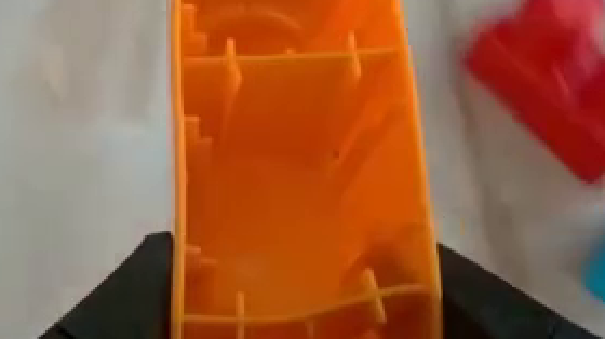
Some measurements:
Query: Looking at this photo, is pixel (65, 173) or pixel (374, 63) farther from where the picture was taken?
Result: pixel (65, 173)
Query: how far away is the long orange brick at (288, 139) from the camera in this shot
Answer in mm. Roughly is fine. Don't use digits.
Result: one hundred nine millimetres
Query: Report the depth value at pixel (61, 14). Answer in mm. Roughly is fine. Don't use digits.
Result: two hundred twenty-four millimetres
